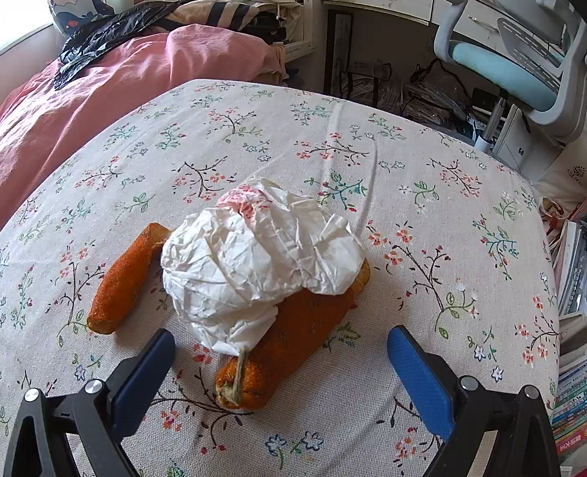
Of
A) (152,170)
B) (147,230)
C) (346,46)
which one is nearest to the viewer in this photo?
(147,230)

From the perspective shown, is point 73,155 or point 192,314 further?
point 73,155

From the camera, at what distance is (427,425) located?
0.060m

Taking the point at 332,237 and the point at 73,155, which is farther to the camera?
the point at 73,155

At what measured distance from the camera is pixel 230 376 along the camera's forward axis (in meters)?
0.087

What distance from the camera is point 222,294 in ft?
0.286

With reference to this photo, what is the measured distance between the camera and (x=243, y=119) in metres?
0.234

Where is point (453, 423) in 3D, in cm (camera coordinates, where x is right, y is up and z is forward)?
(4.7, -5.0, 4.8)

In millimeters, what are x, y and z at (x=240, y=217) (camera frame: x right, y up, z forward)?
(-22, 9, 105)

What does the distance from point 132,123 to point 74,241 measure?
182 mm

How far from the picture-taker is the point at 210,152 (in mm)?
200

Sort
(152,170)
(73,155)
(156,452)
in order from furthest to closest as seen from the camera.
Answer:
(73,155) → (152,170) → (156,452)

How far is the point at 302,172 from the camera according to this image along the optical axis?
182mm

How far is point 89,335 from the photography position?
0.331ft

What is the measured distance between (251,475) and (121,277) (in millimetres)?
110

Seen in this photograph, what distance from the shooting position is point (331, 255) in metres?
0.108

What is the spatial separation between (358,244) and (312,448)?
0.302 ft

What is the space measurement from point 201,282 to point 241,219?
3.0cm

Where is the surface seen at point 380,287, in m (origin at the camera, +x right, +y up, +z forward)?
(0.045, -0.025, 0.127)

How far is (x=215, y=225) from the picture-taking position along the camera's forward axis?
10.3cm

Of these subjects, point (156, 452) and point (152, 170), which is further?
point (152, 170)

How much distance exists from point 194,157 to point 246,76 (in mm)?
374

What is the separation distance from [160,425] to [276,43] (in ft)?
2.792
